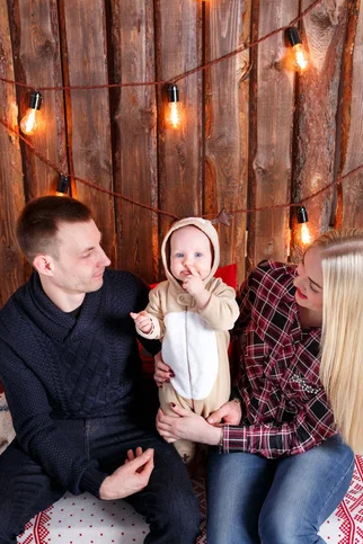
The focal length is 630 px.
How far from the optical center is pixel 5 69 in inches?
103

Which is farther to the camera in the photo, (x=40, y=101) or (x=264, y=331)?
(x=40, y=101)

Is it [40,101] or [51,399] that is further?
[40,101]

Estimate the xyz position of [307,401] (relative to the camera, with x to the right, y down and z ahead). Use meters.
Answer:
(0.38, 0.40, 1.93)

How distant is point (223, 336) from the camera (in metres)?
1.94

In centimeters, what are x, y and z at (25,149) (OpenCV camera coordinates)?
(-67, -53, 272)

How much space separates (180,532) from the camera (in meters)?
1.76

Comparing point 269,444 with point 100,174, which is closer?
point 269,444

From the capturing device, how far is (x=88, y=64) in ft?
8.49

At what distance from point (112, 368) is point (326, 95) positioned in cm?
149

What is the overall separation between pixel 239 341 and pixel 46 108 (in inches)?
50.9

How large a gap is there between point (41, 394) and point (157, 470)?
433 mm

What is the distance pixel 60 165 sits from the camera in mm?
2724

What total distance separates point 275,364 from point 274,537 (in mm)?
501

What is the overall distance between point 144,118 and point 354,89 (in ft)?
2.93

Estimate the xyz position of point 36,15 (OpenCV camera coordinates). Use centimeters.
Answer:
(-58, -103, 253)

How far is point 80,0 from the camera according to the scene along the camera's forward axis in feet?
8.25

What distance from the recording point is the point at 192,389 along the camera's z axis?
192 cm

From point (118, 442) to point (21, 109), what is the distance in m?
1.45

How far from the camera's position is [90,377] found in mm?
2048

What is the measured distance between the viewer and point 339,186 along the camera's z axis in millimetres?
2800
